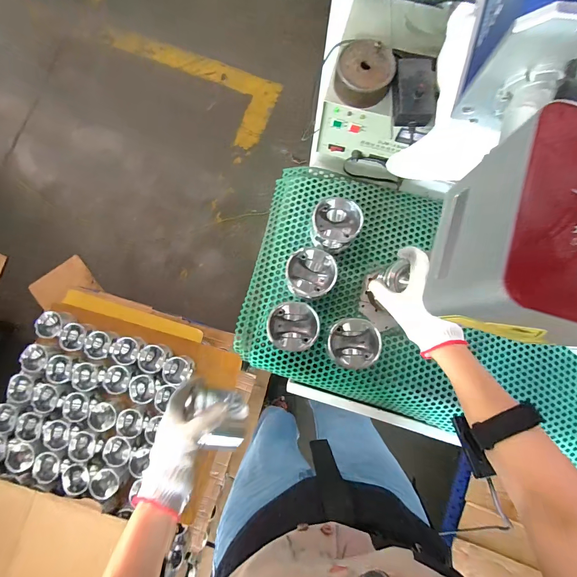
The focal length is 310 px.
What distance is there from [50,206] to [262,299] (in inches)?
51.49

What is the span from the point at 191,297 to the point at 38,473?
0.720m

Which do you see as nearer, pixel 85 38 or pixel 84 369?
pixel 84 369

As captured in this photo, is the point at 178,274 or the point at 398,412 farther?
the point at 178,274

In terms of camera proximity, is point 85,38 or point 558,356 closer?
point 558,356

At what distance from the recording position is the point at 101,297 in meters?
1.082

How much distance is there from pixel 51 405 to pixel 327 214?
94.8 cm

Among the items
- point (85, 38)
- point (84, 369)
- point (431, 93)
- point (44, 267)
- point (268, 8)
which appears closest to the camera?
point (431, 93)

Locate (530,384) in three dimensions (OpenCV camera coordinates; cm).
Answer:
(41.6, 16.5, 53.5)

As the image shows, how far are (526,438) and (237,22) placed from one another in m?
2.512

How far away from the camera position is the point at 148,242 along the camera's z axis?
1315 millimetres

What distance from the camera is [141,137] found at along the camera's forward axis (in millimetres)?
1385

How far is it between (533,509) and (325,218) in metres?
0.431

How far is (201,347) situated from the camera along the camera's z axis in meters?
1.009

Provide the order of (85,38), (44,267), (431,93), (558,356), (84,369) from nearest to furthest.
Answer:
(431,93), (558,356), (84,369), (44,267), (85,38)

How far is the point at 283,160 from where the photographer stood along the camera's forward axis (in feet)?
4.624

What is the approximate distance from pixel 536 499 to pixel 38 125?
196.0cm

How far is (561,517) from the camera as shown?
0.879 feet

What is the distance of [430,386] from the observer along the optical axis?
0.528 m

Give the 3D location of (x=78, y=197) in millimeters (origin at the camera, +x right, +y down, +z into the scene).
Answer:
(-907, -395, 1348)

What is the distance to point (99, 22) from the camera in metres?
1.428

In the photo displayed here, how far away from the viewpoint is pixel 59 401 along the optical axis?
0.898 meters

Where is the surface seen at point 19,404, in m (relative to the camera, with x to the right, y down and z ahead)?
(-0.761, 0.329, 0.880)
